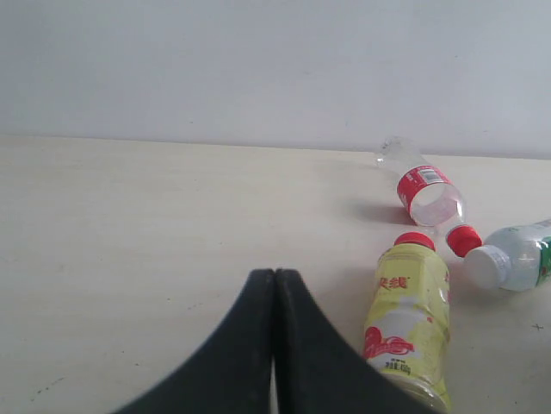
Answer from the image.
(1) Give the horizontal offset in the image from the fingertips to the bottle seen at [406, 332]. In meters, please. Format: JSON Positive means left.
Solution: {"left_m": -0.091}
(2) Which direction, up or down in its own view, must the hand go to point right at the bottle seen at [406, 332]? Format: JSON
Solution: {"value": "down"}
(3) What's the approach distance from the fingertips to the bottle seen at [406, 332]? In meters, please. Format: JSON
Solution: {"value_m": 0.144}
